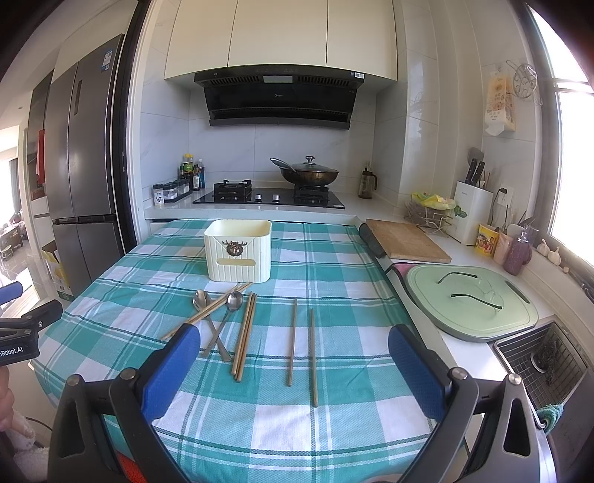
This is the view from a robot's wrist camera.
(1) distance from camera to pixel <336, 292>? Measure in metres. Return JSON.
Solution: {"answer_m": 0.540}
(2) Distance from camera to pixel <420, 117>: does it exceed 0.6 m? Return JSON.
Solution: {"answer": true}
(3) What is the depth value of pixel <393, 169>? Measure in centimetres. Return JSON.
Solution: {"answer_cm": 103.1}
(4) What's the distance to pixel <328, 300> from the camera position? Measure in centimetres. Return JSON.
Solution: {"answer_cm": 51.6}
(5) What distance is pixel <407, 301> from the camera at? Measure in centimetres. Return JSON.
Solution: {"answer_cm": 45.5}
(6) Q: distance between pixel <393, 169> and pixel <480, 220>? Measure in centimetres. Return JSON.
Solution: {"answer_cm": 51.6}
